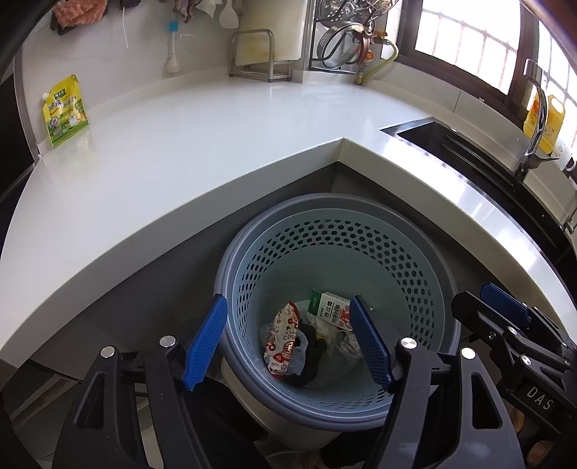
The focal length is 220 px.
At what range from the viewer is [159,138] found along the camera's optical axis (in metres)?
0.236

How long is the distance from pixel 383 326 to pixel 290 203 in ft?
0.648

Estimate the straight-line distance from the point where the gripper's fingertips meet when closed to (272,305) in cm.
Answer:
26.2

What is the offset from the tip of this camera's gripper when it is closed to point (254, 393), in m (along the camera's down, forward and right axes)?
(0.081, 0.009, -0.026)

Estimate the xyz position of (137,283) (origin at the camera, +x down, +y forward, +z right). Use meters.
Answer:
(0.037, 0.161, -0.135)

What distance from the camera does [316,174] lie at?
28.5cm

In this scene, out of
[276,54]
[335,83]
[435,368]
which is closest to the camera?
[435,368]

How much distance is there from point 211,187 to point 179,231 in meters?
0.045

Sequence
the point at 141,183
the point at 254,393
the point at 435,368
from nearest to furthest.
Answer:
the point at 435,368
the point at 254,393
the point at 141,183

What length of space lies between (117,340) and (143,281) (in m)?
0.087

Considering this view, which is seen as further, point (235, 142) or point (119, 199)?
point (235, 142)

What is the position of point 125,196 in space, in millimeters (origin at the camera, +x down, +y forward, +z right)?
(-41, 159, -149)

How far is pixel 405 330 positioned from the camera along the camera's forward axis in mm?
272

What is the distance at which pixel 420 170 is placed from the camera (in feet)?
0.744

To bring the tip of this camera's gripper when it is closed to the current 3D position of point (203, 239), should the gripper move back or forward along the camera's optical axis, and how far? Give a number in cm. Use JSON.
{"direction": "forward", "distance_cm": 7.2}

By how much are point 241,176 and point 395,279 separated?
10.33 inches

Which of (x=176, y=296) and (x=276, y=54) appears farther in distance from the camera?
(x=276, y=54)

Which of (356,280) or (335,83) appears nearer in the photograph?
(356,280)

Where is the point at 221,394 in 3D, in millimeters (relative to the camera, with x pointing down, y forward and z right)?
(297, 340, -129)

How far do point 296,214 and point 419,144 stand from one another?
42.6 cm

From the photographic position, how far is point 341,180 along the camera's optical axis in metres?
0.327

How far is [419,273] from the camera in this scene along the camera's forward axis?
0.852ft

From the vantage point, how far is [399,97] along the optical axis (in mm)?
592

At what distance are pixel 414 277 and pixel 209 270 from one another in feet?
0.875

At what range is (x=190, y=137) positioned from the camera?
23.4 centimetres

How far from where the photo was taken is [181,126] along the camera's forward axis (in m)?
0.260

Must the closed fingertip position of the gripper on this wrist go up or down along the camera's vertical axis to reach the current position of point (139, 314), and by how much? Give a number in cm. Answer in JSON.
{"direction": "down", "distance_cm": 4.0}
